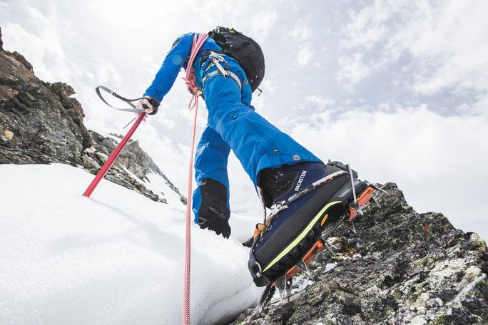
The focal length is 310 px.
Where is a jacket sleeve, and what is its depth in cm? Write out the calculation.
Position in the image: (170, 67)
Edge pixels: (153, 97), (190, 33)
Size in pixels = √((190 − 153)² + (97 − 33)²) = 74 px
Real size ≈ 41.2 cm
Depth = focal length × real size ÷ size in pixels = 310 × 41.2 ÷ 74 = 172.6 cm
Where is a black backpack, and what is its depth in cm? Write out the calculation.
Position in the image: (242, 53)
Edge pixels: (219, 26), (263, 77)
Size in pixels = √((263 − 219)² + (77 − 26)²) = 67 px
Real size ≈ 39.1 cm
Depth = focal length × real size ÷ size in pixels = 310 × 39.1 ÷ 67 = 180.9 cm
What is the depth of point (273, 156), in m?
1.10
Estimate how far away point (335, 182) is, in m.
1.03
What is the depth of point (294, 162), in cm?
108.9
